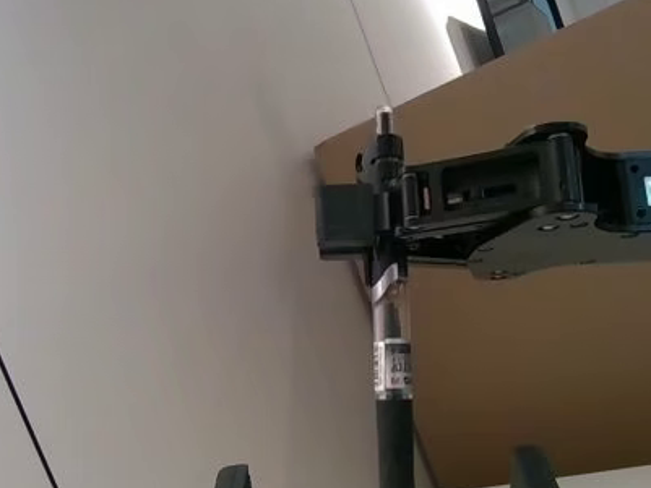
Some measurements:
Along the viewing direction, how far away is pixel (460, 292)? Measure in centimeters. 85.8 centimetres
Tell me the distance between the camera and the pen. Measure in centimeters. 19.2 centimetres
